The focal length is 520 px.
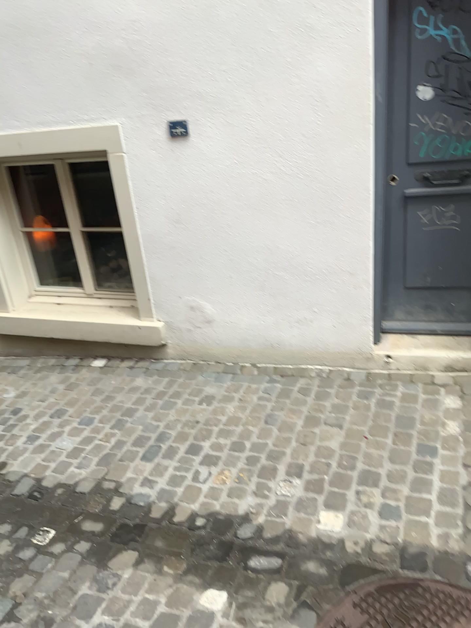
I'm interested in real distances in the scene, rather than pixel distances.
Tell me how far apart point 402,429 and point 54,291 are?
266 centimetres

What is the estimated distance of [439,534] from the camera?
193 cm

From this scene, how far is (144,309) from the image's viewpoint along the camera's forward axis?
3291mm

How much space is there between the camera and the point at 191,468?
2.44 metres

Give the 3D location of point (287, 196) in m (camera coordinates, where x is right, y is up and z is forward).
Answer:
(0.27, 0.56, 2.65)

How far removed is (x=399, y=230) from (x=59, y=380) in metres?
2.28

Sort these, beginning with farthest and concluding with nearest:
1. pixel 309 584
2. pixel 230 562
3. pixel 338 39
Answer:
pixel 338 39
pixel 230 562
pixel 309 584

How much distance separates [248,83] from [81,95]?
3.12 feet

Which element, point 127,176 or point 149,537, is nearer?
point 149,537

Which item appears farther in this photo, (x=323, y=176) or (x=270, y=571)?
(x=323, y=176)

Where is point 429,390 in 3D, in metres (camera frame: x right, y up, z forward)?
(1.01, -0.43, 2.71)

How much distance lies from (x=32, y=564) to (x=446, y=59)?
9.12ft

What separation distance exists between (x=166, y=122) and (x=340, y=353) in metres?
1.55

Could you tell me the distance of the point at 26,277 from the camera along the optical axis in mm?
3777

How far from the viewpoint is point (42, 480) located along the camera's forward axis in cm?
252

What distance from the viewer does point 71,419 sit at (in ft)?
9.71

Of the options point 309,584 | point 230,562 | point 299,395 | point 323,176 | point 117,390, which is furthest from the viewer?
point 117,390

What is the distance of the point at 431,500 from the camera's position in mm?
2066

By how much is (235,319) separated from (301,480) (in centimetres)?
107

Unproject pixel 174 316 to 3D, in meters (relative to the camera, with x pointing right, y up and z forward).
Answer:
(-0.37, -0.06, 3.21)

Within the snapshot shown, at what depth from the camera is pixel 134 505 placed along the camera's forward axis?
2291mm

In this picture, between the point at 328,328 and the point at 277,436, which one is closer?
the point at 277,436

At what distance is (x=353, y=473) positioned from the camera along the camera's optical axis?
2.26 m
